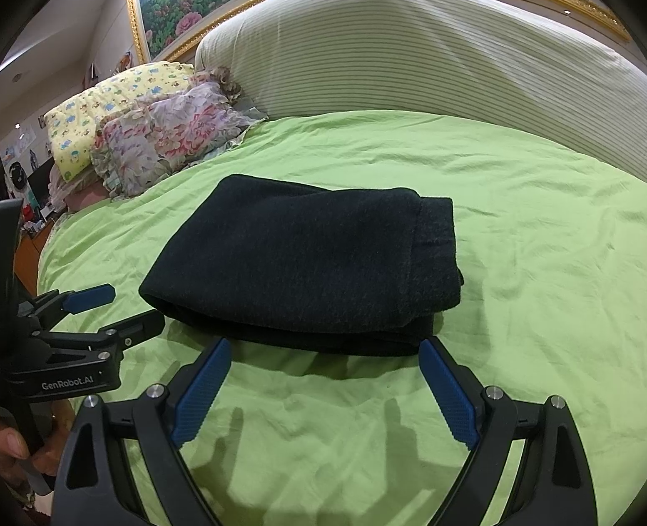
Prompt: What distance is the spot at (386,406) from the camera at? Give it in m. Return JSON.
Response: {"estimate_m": 0.146}

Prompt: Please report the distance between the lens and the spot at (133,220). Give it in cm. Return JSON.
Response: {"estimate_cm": 40.5}

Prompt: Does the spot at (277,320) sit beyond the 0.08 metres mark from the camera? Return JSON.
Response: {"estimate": true}

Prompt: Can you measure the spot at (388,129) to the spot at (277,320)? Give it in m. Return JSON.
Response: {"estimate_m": 0.395}

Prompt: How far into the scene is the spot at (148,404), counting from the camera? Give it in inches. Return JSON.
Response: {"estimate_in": 2.5}

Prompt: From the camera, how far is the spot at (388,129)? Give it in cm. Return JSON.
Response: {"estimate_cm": 40.2}

